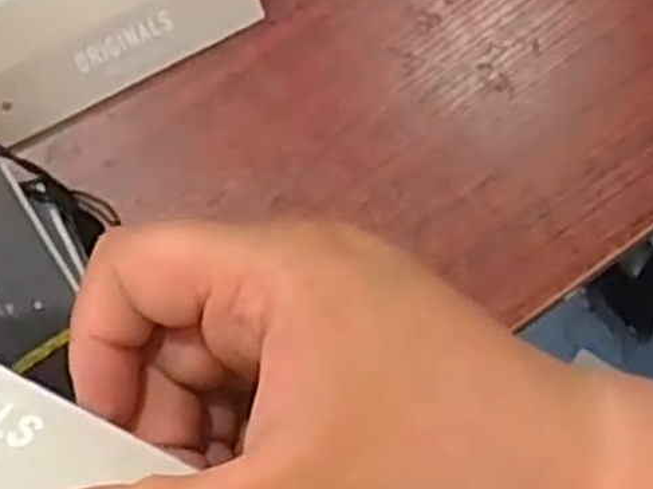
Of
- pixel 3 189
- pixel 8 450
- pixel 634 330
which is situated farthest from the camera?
pixel 634 330

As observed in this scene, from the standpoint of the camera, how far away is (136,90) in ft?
1.461

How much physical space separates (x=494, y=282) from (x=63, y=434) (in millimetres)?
225

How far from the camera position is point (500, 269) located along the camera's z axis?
402 millimetres

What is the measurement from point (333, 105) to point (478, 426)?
25.6 centimetres

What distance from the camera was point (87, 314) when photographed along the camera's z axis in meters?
0.218

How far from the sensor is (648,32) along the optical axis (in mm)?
428

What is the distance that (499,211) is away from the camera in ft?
1.340

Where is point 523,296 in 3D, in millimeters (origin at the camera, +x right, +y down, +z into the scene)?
(80, 21, 397)

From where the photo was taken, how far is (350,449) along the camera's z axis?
18.6 centimetres

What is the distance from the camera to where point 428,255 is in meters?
0.409

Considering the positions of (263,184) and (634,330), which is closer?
(263,184)

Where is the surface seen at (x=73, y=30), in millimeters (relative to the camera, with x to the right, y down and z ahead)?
(-104, -88, 425)

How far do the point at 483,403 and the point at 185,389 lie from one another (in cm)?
7.3

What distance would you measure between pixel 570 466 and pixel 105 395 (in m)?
0.102

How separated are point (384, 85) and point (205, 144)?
81 mm

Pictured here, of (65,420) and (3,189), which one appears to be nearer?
(65,420)

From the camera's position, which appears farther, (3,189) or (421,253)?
(421,253)

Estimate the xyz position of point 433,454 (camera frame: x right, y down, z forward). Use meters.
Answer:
(0.021, 0.041, 0.191)

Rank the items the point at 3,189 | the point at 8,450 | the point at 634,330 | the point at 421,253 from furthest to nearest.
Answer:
the point at 634,330 → the point at 421,253 → the point at 3,189 → the point at 8,450

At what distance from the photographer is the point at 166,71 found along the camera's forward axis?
447 mm

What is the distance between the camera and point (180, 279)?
0.211m

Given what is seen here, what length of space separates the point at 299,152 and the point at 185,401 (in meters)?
0.211
